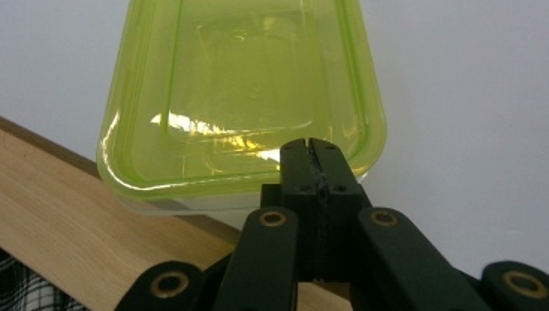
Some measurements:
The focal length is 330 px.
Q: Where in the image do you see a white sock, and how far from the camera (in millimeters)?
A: I can't find the white sock in this picture.
Q: Using depth, how far is the shallow rectangular green container located at (243, 81) from the point at (510, 93), in millimeters?
A: Just about 156 millimeters.
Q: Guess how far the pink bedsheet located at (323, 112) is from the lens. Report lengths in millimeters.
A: I'd need a view that shows the pink bedsheet, and this one doesn't.
